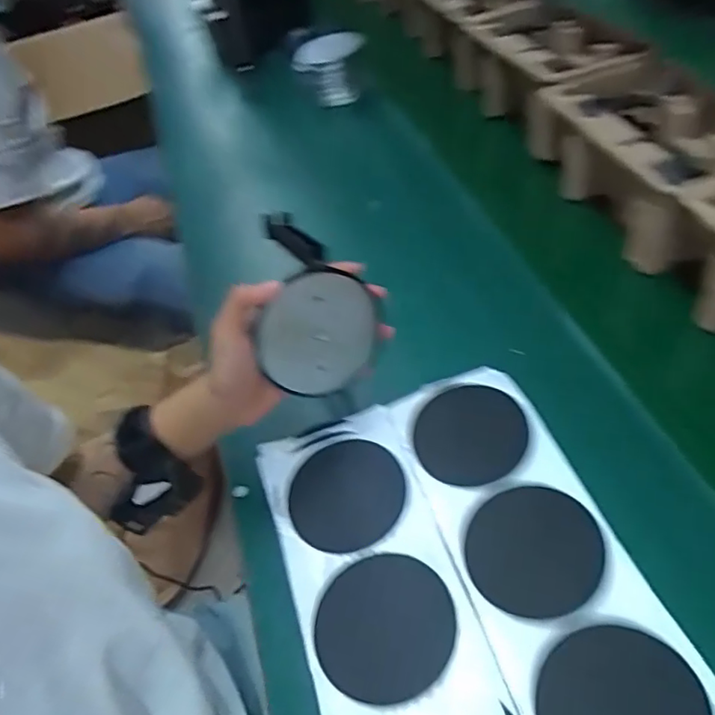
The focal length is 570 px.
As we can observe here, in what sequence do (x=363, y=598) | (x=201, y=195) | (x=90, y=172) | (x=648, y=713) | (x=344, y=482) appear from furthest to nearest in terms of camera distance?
1. (x=201, y=195)
2. (x=90, y=172)
3. (x=344, y=482)
4. (x=363, y=598)
5. (x=648, y=713)

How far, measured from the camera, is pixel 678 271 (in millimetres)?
581

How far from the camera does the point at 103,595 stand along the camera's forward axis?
0.965 feet

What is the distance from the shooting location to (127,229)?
39.26 inches

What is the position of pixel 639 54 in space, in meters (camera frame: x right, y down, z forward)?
(0.309, -0.333, 0.629)

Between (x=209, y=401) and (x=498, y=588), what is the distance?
9.32 inches

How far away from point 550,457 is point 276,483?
214 mm

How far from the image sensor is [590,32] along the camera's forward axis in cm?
71.2

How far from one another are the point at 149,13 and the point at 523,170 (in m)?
1.33

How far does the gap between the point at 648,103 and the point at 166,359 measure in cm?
71.1

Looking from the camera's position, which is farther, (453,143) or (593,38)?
(453,143)

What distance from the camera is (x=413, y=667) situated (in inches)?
14.35

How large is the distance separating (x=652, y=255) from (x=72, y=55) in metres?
1.28

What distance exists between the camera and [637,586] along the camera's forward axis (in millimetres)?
371

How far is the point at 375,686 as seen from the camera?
36.0cm

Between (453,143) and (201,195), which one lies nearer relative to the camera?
(453,143)

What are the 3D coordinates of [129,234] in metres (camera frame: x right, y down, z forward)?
(-0.398, -0.214, 0.998)

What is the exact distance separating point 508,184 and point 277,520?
1.768 feet

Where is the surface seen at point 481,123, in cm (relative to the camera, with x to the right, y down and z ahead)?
(17.3, -32.9, 80.2)

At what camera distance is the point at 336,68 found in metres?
0.88

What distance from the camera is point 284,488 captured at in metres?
0.46

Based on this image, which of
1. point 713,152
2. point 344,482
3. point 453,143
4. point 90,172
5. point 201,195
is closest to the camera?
point 344,482

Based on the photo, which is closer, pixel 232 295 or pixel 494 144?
pixel 232 295
